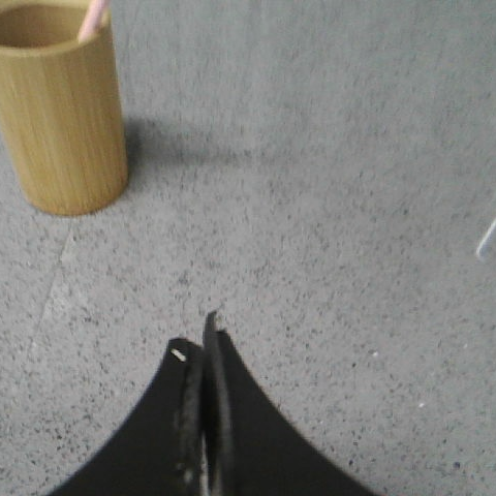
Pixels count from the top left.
How far should you strafe to line up with the thin pale pink chopstick? Answer: Estimate: 5.8 cm to the left.
How far must the end effector move forward until its tips are level with the thin pale pink chopstick? Answer: That'd be 20.4 cm.
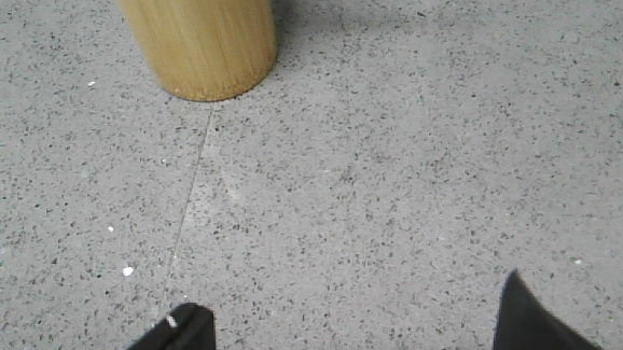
How far should you strafe to line up with the cylinder? Answer: Estimate: 7.5 cm to the left.
How far must the end effector move forward until its tips are level with the cylinder? Answer: That'd be 17.6 cm.
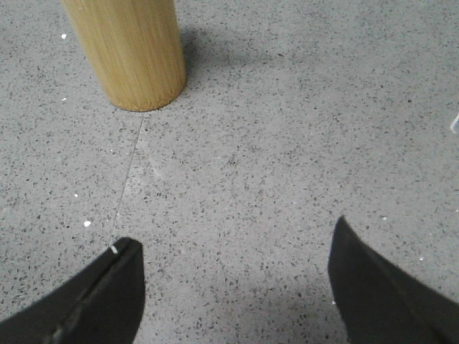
How far should you strafe to line up with the cylinder? Answer: Estimate: 7.6 cm to the left.
How far must the end effector move forward until its tips are level with the cylinder? Answer: That'd be 17.2 cm.
